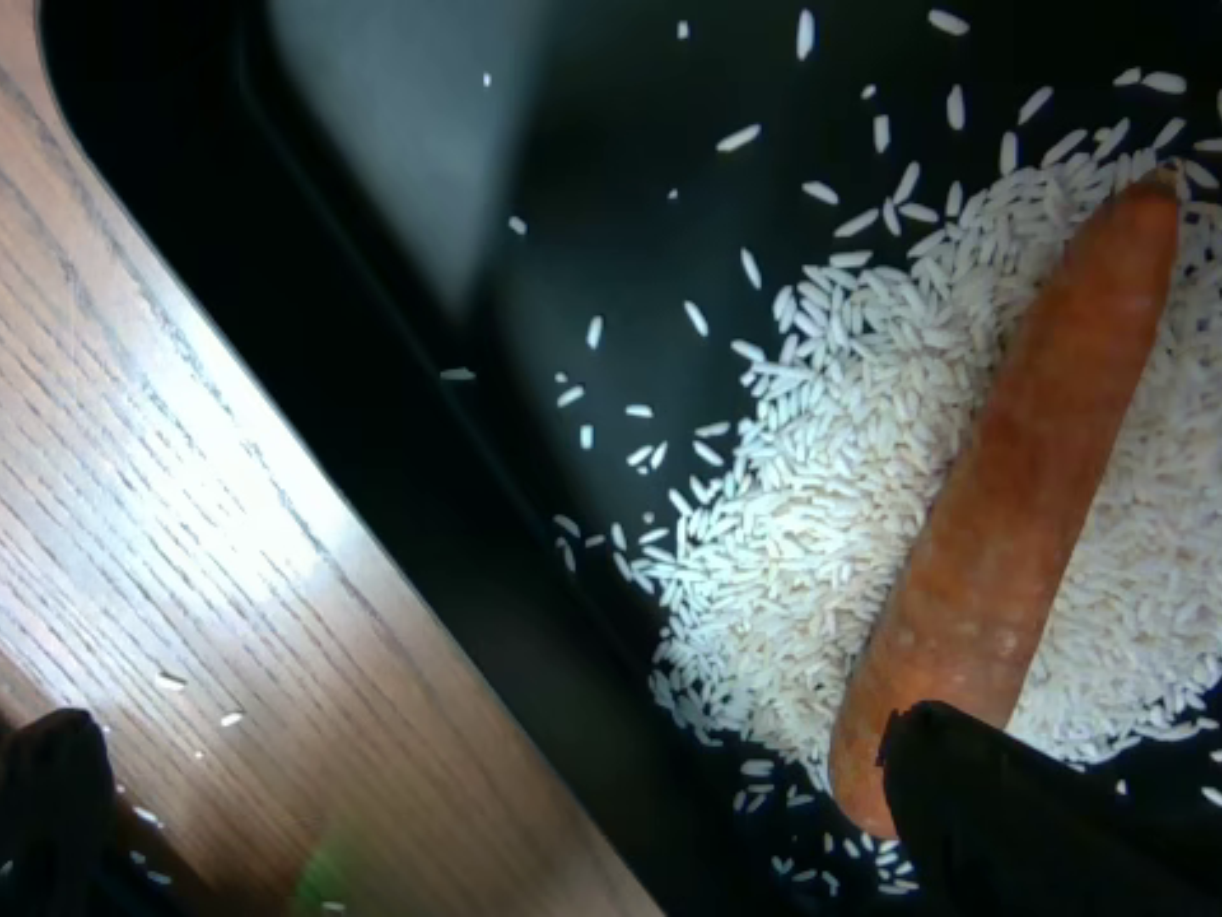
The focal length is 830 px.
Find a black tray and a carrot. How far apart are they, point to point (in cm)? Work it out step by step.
Black tray: pixel (316, 161), depth ~ 14.7 cm
Carrot: pixel (968, 610), depth ~ 14.6 cm
Offset across the image ~ 14.1 cm
Depth offset = 14.7 - 14.6 = 0.1 cm
Total distance = sqrt(offset across the image**2 + depth offset**2) = sqrt(14.1**2 + 0.1**2) = 14.1 cm
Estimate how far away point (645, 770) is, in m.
0.18
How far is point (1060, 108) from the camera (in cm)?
13.0
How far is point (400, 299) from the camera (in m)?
0.16
